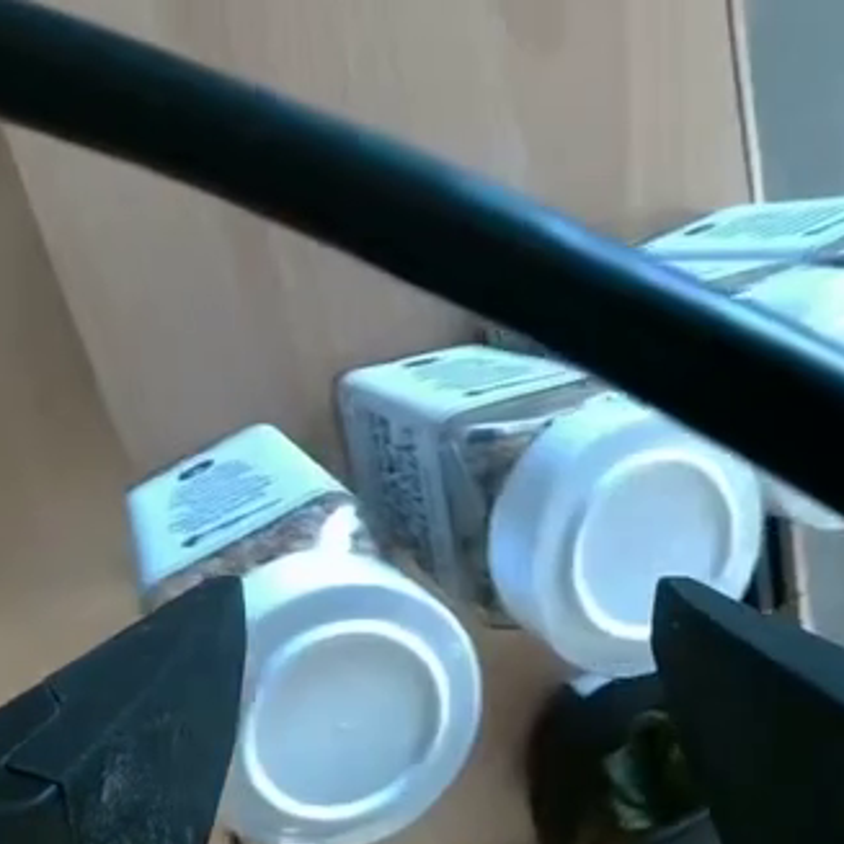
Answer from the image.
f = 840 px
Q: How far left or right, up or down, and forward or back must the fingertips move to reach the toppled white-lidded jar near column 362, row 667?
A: 1.1 centimetres left, 2.0 centimetres down, 1.6 centimetres forward
